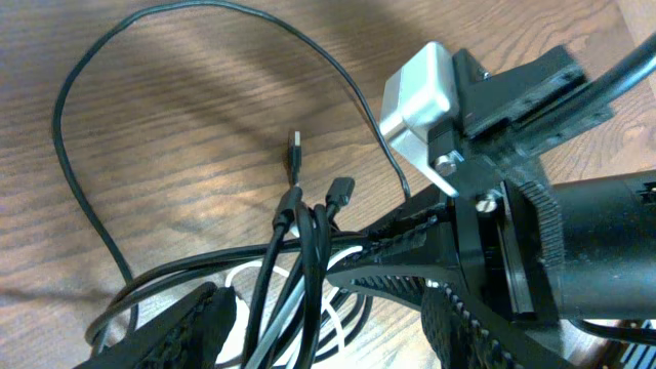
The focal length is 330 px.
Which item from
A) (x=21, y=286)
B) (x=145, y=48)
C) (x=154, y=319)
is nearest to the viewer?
(x=154, y=319)

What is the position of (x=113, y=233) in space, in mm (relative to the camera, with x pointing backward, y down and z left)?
(-226, 33, 149)

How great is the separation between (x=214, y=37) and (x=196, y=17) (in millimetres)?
21

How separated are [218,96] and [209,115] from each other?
0.02m

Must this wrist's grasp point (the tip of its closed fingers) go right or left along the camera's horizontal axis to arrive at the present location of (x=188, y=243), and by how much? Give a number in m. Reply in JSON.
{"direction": "left", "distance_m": 0.105}

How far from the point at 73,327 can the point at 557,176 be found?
0.56m

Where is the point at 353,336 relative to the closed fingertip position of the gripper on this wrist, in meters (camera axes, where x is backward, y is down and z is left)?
(-0.192, 0.098, -0.020)

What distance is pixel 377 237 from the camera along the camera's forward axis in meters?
0.17

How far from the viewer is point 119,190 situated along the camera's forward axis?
23.1cm

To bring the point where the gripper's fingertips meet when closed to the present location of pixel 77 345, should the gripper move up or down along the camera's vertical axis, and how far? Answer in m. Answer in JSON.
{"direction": "down", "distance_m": 0.069}

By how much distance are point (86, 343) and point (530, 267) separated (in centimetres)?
25.6

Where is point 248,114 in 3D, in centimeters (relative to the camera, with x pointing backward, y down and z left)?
(-28.0, -5.9, 6.9)

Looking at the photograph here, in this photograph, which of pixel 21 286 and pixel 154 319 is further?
pixel 21 286

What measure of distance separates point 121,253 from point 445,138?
0.23 metres

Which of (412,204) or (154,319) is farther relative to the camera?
(412,204)

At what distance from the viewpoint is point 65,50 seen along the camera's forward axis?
229 millimetres

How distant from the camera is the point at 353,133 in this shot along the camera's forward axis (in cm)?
32.4

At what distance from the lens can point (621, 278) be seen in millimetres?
116

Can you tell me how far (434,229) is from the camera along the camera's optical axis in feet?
0.47

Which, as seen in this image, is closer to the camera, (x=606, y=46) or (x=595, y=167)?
(x=595, y=167)

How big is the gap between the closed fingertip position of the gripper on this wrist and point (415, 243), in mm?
63

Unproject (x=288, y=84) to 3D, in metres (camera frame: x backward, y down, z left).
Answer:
(-0.301, -0.091, 0.038)

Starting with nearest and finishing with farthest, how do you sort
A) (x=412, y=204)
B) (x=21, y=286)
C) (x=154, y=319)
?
(x=154, y=319) < (x=412, y=204) < (x=21, y=286)

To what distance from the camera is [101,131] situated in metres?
0.23

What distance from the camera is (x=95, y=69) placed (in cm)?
23.6

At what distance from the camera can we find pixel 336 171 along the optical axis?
1.018 ft

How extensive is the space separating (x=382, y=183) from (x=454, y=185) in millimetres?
231
